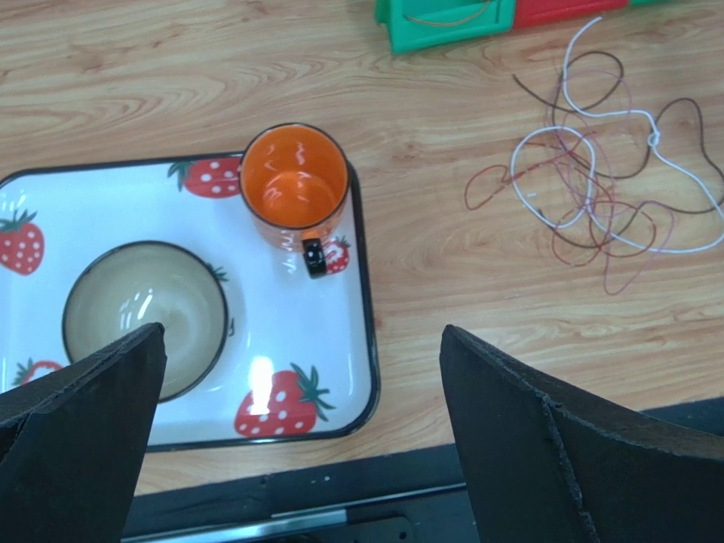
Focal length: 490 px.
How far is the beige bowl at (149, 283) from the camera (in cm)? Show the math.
Real span ≈ 12.9 cm
Edges: (76, 282), (221, 347)
Apparent span = √((221 − 76)² + (347 − 282)²) = 159 px
Depth = focal length × real span ÷ apparent span = 490 × 12.9 ÷ 159 = 39.8 cm
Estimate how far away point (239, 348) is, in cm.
44.3
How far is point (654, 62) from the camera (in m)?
0.496
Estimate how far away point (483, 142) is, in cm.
48.2
